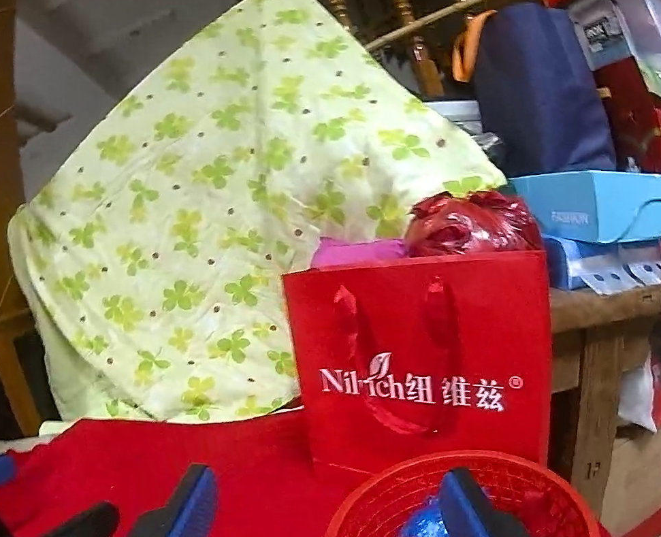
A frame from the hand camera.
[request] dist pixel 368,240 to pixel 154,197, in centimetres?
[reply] 73.6
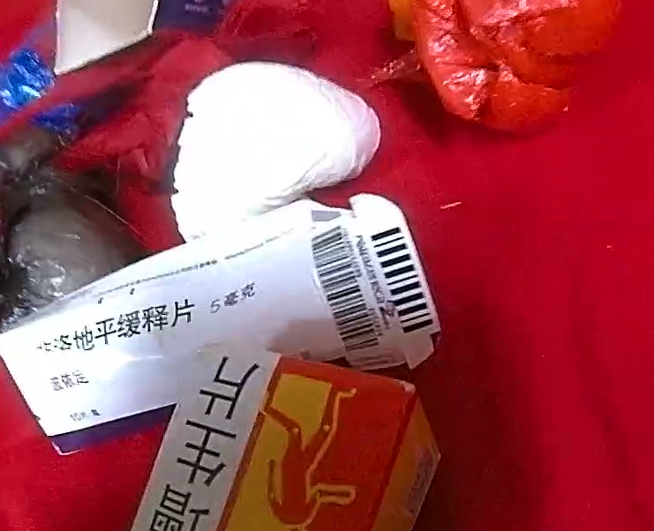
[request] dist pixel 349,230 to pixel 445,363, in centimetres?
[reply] 4.4
